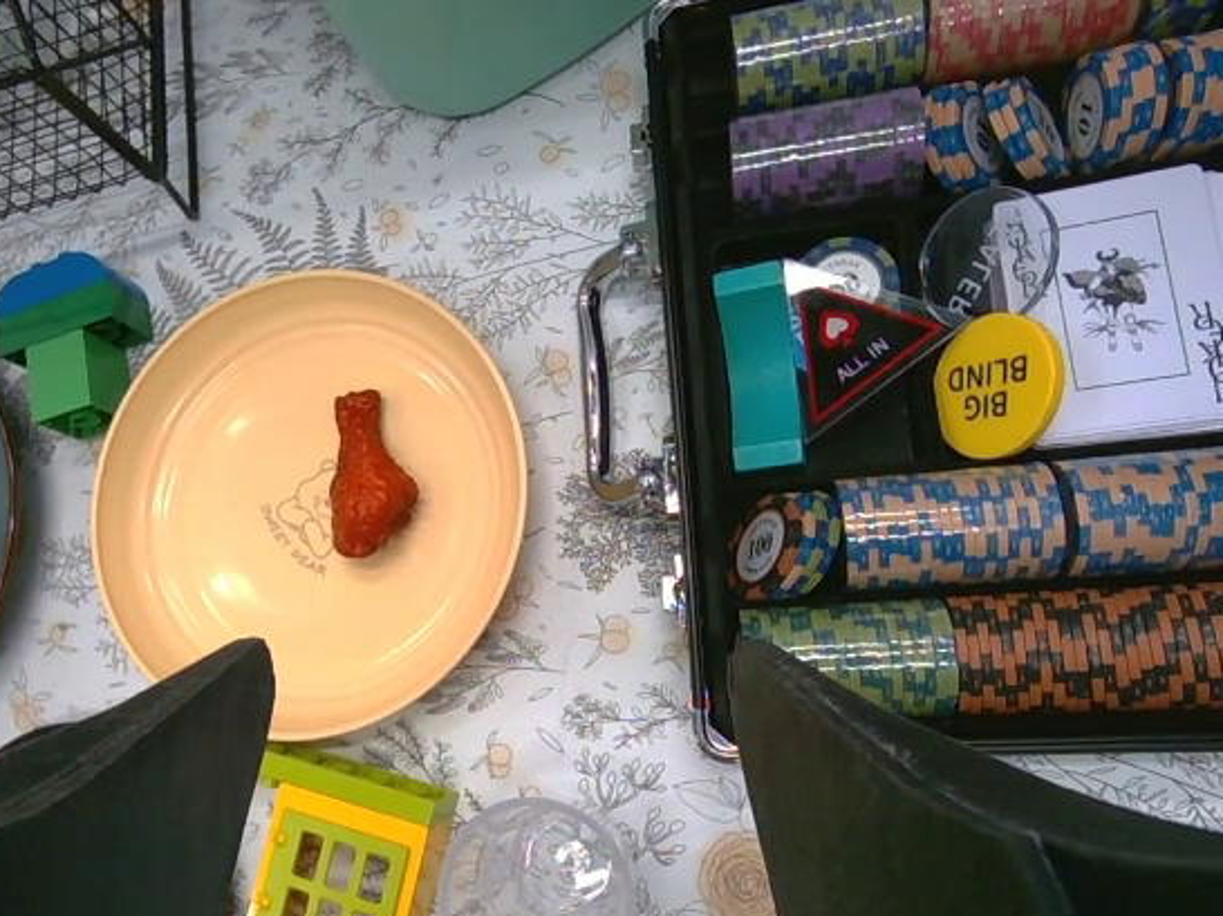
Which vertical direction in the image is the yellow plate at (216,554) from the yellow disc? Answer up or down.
down

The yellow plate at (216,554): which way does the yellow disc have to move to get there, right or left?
left

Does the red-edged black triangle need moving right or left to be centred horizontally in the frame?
left

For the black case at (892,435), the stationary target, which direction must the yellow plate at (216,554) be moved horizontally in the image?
right

